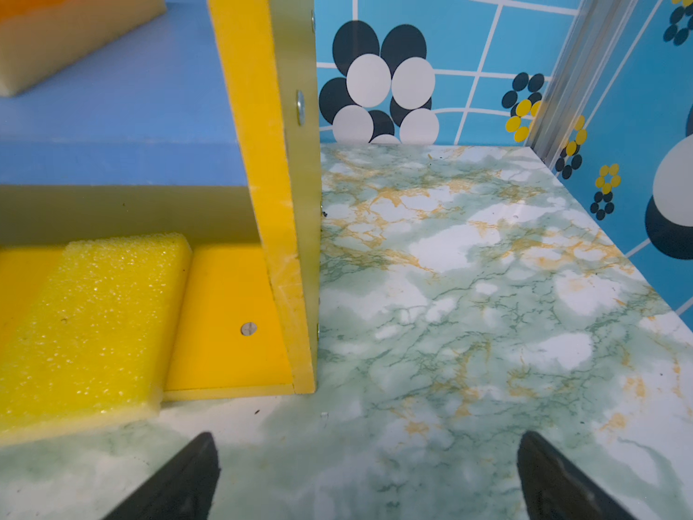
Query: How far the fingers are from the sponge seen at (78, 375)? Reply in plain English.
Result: Distance from the fingertips to the sponge seen at (78, 375): 14.7 centimeters.
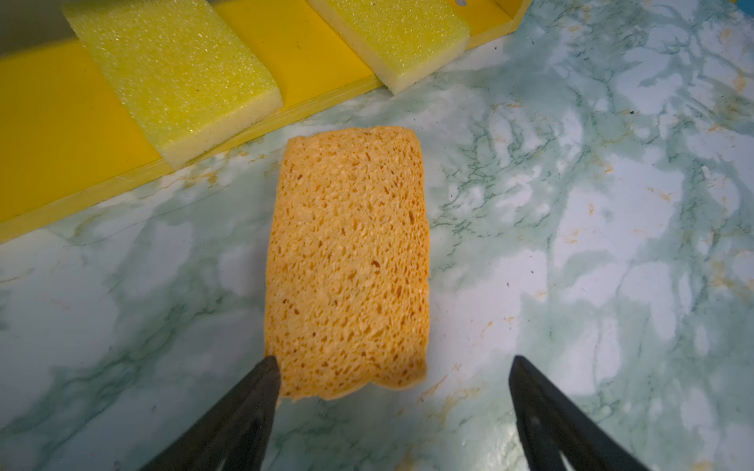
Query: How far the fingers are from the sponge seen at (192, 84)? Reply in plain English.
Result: Distance from the fingertips to the sponge seen at (192, 84): 16.8 centimeters.
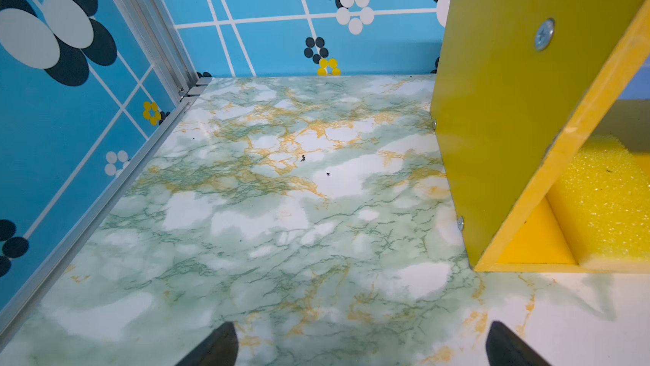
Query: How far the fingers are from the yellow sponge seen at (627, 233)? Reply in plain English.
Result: Distance from the fingertips to the yellow sponge seen at (627, 233): 20.2 centimeters.
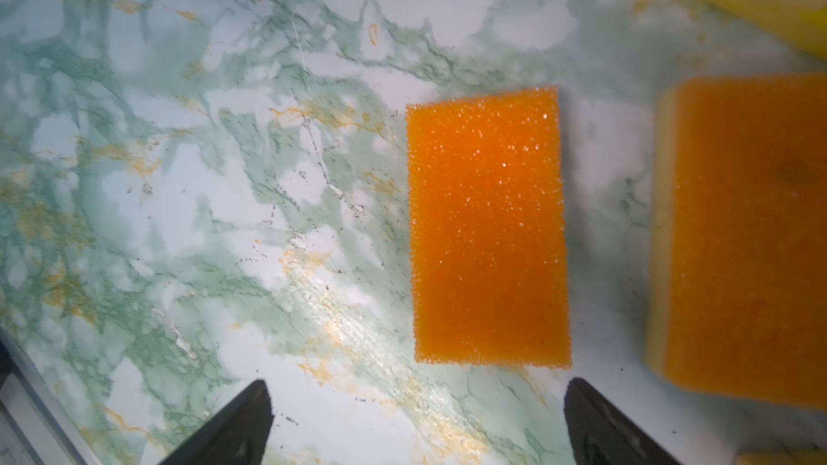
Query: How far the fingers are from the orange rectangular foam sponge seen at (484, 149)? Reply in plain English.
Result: Distance from the fingertips to the orange rectangular foam sponge seen at (484, 149): 10.3 centimeters.
